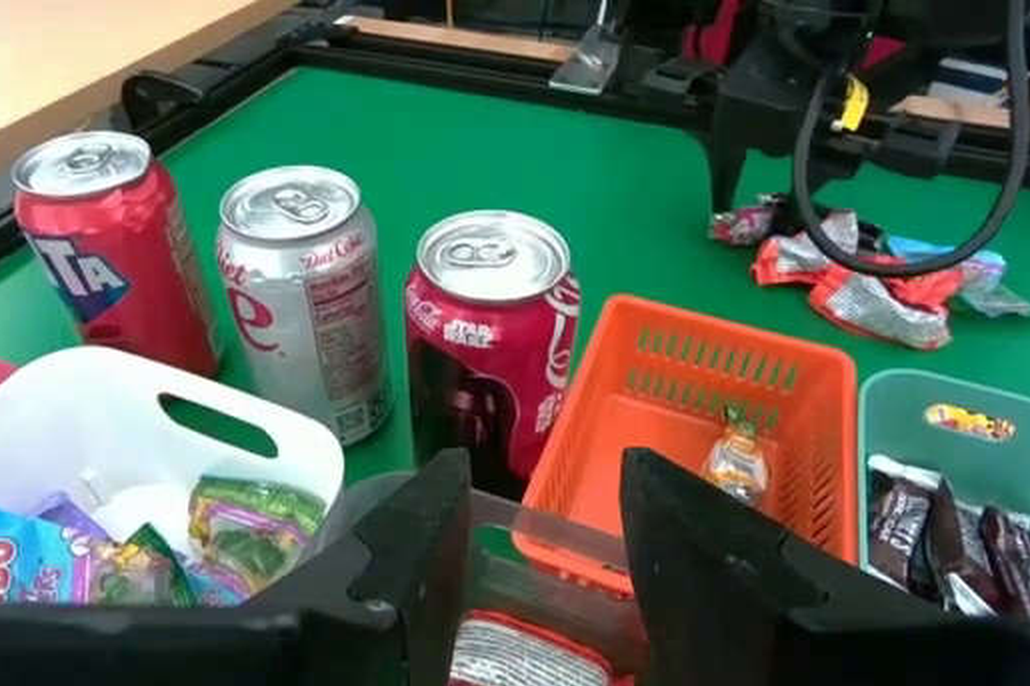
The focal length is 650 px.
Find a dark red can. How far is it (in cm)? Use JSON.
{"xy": [491, 287], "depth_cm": 21.8}
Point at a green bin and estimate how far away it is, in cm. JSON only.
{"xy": [1029, 473], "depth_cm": 28.1}
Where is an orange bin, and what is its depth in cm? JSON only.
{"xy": [673, 361], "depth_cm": 32.4}
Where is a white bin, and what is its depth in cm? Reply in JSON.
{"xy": [73, 419], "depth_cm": 26.0}
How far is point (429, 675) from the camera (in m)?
0.072
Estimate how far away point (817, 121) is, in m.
0.328
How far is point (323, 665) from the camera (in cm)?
3.9
